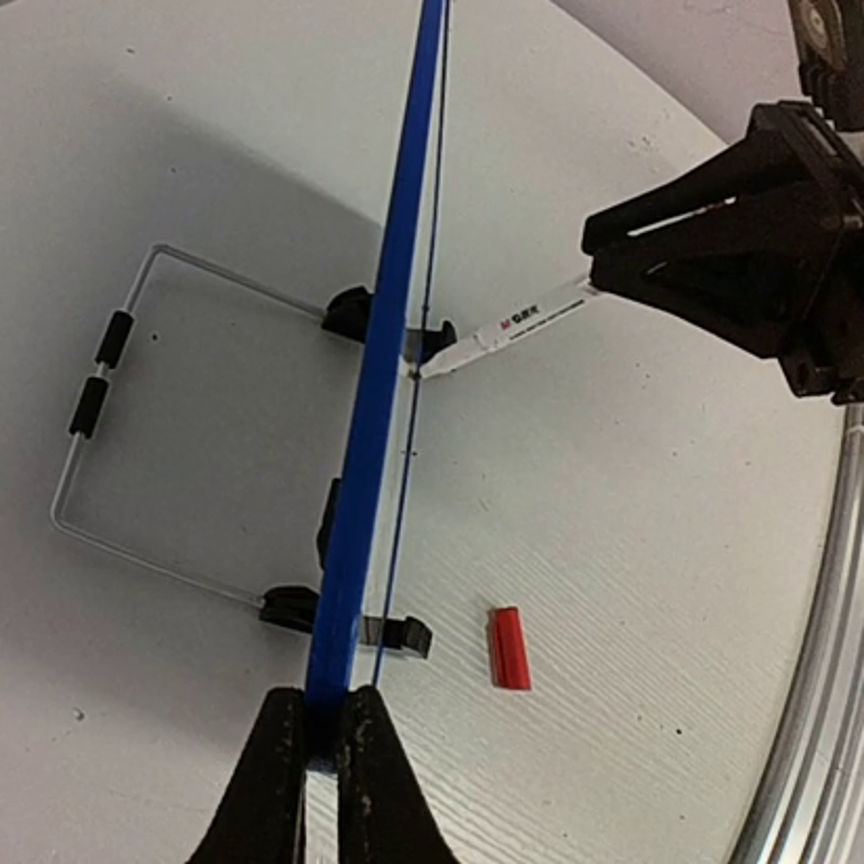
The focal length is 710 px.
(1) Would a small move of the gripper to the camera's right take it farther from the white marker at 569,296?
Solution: no
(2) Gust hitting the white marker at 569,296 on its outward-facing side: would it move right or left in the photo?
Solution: left
